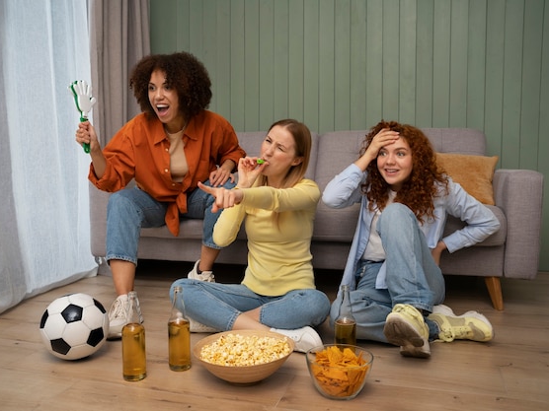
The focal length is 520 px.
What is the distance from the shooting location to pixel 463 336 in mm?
1748

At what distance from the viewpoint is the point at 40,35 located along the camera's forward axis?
2572 millimetres

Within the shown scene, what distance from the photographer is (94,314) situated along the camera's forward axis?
5.15ft

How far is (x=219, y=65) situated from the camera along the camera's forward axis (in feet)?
11.5

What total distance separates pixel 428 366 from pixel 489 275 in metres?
0.82

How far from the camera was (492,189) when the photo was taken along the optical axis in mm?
2428

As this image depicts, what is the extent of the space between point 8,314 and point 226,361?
1237 mm

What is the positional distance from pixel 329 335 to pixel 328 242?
609 mm

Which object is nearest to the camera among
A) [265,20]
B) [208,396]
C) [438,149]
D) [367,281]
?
[208,396]

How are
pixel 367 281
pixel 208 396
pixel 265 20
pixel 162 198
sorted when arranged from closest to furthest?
pixel 208 396 → pixel 367 281 → pixel 162 198 → pixel 265 20

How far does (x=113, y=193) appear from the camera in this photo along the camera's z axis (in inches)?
86.5

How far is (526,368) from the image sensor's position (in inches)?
60.5

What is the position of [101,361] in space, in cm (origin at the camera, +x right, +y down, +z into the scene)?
(-53, 48, 160)

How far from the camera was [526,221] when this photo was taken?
214 centimetres

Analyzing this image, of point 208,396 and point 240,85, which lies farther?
point 240,85

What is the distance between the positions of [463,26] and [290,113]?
1168mm

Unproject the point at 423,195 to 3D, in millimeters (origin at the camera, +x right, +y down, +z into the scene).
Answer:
(534, -35, 1866)

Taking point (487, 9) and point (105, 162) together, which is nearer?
point (105, 162)

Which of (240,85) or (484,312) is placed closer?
(484,312)

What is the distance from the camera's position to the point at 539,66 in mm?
3026

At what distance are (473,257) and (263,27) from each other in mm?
2054

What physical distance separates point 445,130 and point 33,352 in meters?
2.30

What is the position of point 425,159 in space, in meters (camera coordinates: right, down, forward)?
(0.55, -0.17, 1.88)
